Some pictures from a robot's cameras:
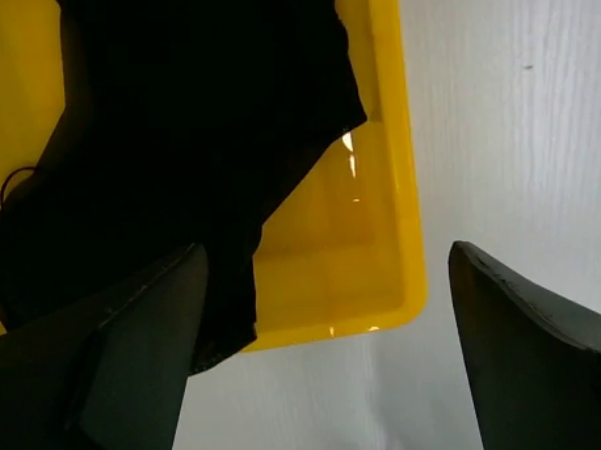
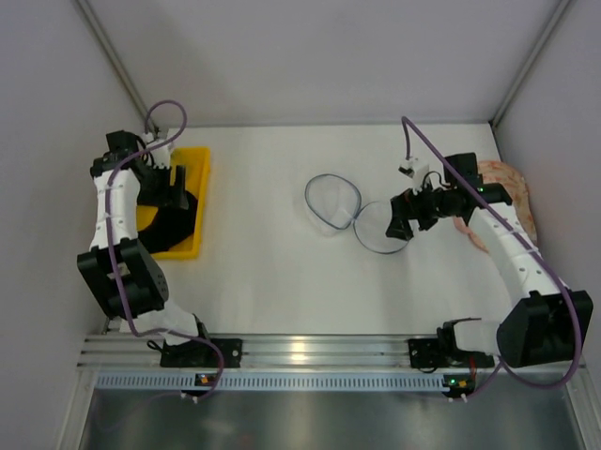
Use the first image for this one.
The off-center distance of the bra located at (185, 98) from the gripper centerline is 71 millimetres left.
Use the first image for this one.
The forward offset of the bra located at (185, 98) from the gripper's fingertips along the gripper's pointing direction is 119 millimetres.
